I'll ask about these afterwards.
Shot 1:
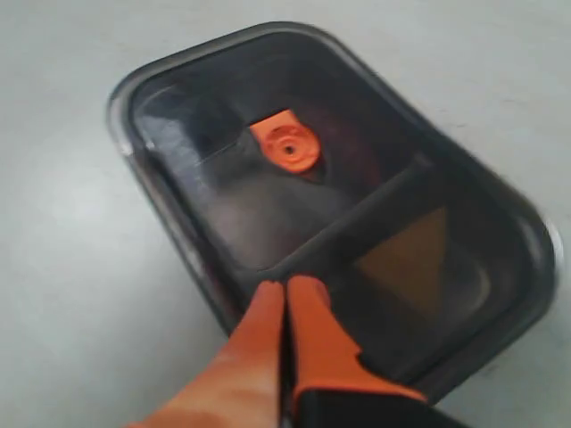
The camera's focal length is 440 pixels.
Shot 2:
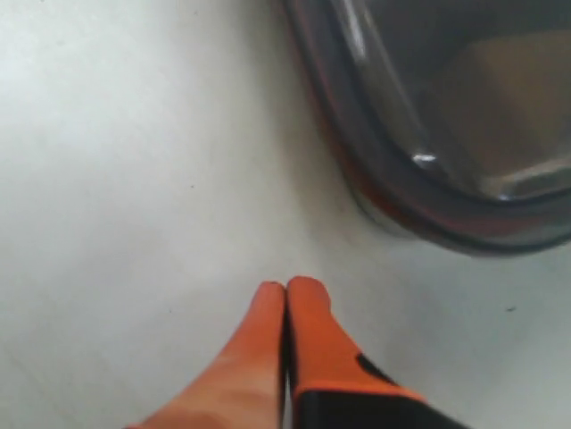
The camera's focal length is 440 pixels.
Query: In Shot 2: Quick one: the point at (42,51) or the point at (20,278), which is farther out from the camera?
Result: It would be the point at (42,51).
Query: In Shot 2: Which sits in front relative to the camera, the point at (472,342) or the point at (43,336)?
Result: the point at (43,336)
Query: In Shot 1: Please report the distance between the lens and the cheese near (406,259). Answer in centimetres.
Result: The depth is 26.6 centimetres.
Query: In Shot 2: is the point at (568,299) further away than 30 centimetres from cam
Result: nope
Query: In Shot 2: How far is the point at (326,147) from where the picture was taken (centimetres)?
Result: Looks like 17.7 centimetres.
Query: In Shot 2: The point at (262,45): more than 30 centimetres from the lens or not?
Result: nope
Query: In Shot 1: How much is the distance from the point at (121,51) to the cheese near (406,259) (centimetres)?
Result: About 29.1 centimetres apart.
